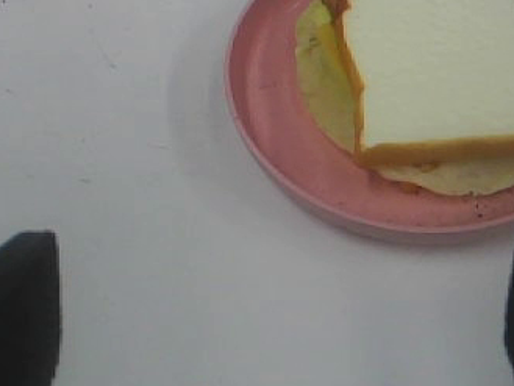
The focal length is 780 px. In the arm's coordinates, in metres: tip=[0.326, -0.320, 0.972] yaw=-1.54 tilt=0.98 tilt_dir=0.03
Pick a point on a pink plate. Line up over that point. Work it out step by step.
Pink plate: pixel (271, 121)
Going straight down, the gripper lands: below the picture
Gap right in the picture ≈ 0.000 m
Gap up in the picture ≈ 0.190 m
Picture right, in the arm's axes = (cos(yaw), sin(yaw)) = (cos(-1.54), sin(-1.54)) = (0.031, -1.000)
Picture up, in the arm's axes = (-sin(yaw), cos(yaw)) = (1.000, 0.031)
Move = gap right × picture right + gap up × picture up = 0.000 × (0.031, -1.000) + 0.190 × (1.000, 0.031) = (0.190, 0.006) m
Target = tip + move = (0.326, -0.320) + (0.190, 0.006) = (0.516, -0.314) m
Length of the move = √(0.190² + 0.006²) = 0.190 m
Lined up before the move (within 0.02 m)? 0.190 ≥ 0.02, so no
